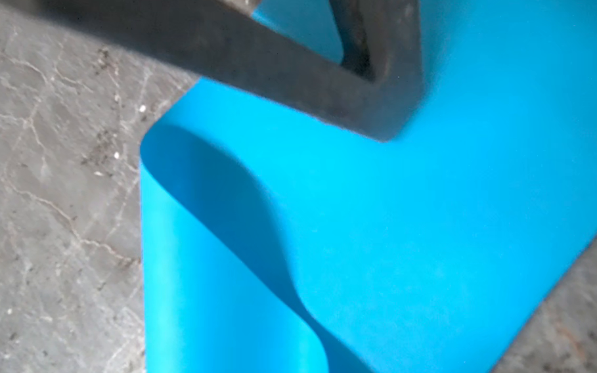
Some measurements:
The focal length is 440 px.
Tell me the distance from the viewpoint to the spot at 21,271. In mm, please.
The spot at 21,271 sits about 133 mm away.
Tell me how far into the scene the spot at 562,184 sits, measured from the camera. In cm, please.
The depth is 9.0 cm.
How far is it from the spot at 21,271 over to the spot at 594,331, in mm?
They're about 151 mm apart.
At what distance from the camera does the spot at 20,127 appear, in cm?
14.6 cm.
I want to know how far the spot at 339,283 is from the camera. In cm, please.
I'd estimate 9.9 cm.
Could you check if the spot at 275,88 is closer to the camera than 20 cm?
Yes
